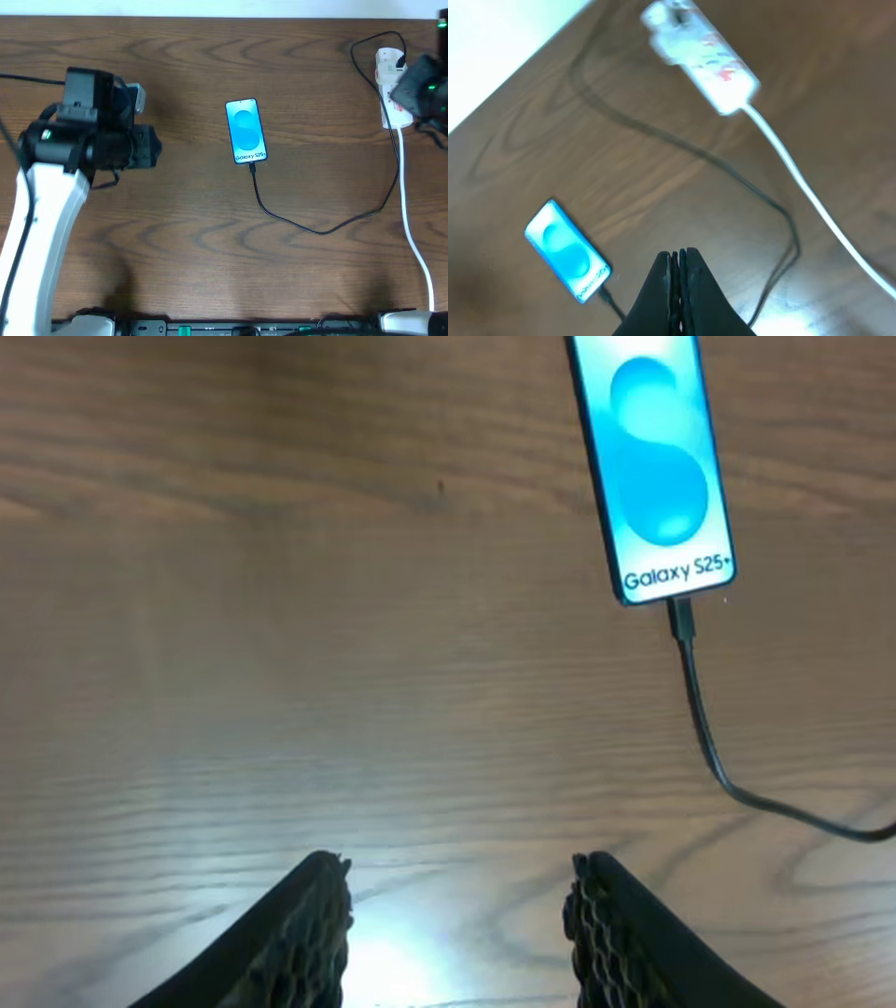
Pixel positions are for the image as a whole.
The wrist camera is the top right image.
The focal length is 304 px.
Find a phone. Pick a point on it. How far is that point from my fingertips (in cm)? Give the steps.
Where the fingertips would meet: pixel (668, 277), depth ≈ 9.5 cm
Phone: pixel (567, 251), depth ≈ 47.8 cm
Forward = object depth - fingertip depth = 47.8 - 9.5 = 38.3 cm
Right of the fingertips ≈ -16.0 cm
Down from the fingertips ≈ 10.0 cm
Total distance = √(forward² + right² + down²) = √(38.3² + (-16.0)² + 10.0²) = 42.7 cm
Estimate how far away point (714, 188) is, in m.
0.44
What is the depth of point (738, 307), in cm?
41.4
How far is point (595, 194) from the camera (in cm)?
48.5
